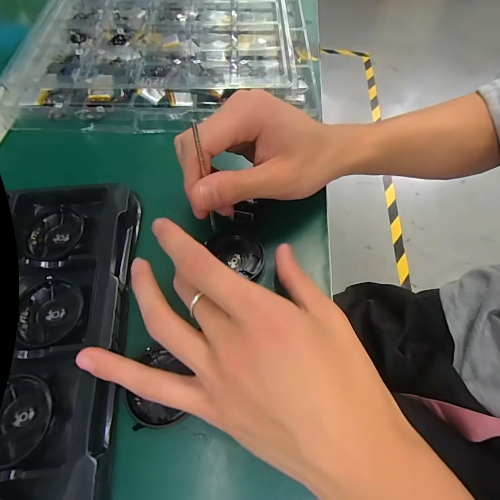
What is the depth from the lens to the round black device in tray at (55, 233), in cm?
22.6
